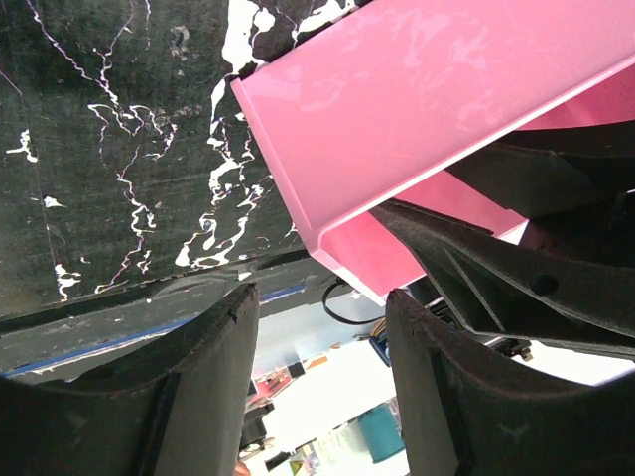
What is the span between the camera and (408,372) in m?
0.107

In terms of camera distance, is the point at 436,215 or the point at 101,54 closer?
the point at 101,54

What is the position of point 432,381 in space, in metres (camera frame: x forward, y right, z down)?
(0.082, 0.022, 0.028)

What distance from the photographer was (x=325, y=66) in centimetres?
15.3

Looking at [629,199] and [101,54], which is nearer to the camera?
[101,54]

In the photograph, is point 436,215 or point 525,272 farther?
point 436,215

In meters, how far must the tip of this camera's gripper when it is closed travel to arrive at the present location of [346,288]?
0.352

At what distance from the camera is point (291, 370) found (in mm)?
855

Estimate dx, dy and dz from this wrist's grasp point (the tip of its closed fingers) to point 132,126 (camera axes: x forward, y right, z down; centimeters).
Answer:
(1.1, -6.9, -6.0)

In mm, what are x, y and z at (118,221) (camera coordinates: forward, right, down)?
(208, -95, -8)

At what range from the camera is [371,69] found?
147mm

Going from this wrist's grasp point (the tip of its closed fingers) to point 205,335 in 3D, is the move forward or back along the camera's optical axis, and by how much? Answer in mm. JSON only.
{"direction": "back", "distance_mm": 53}

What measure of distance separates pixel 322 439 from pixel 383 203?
2.444 meters

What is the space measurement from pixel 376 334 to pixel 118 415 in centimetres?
86.8

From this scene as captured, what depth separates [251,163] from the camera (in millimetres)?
214

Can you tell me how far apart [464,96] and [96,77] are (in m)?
0.116

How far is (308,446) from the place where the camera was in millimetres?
2334

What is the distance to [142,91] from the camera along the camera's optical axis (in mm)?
149

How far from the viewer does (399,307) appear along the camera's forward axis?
0.122m

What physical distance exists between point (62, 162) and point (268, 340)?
1.457 feet

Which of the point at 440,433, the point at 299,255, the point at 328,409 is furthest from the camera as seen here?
the point at 328,409

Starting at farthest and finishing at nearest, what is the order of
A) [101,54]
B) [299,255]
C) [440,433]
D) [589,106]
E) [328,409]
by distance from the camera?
[328,409] > [299,255] > [589,106] > [101,54] > [440,433]

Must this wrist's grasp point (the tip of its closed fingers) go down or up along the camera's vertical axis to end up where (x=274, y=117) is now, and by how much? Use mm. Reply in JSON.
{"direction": "up", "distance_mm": 62}

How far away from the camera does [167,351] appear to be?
8.7cm

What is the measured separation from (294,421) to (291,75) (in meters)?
2.288

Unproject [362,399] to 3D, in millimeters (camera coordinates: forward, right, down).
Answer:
(2317, 247, 877)

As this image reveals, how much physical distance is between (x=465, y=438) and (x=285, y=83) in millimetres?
131
